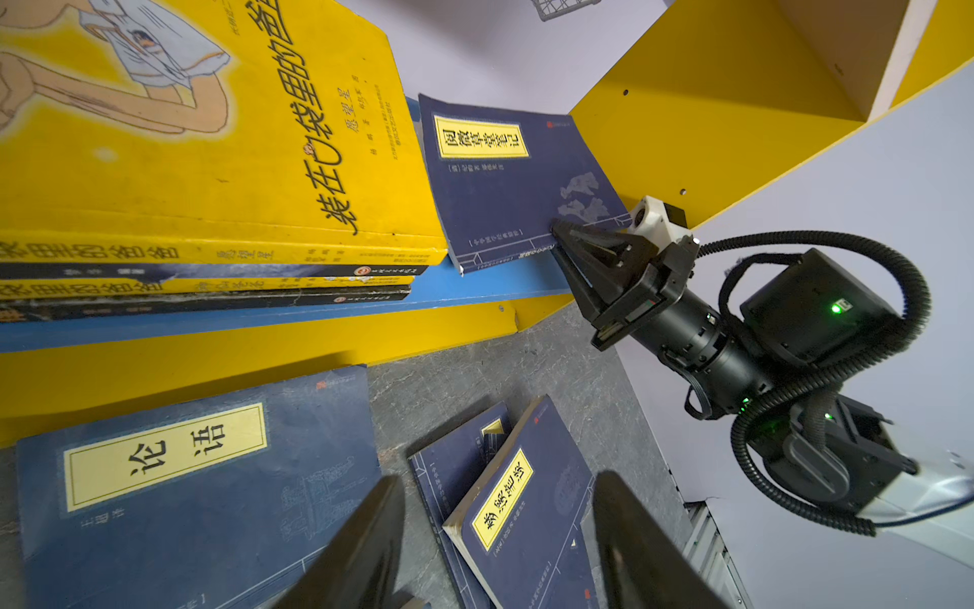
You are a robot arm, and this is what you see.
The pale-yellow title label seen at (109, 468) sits 24.3 cm from the gripper's fingertips.
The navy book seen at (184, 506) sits 23.3 cm from the gripper's fingertips.
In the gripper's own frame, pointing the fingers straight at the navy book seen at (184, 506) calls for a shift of 19.0 cm to the left and 11.3 cm down.
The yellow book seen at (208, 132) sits 15.9 cm from the gripper's fingertips.
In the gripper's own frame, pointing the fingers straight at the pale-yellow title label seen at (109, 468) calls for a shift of 21.8 cm to the left and 8.0 cm down.
